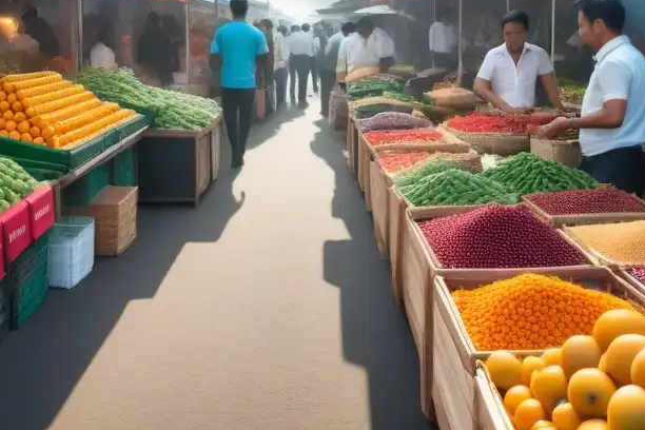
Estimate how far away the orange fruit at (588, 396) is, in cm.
201.8
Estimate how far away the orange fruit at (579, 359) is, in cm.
221.7
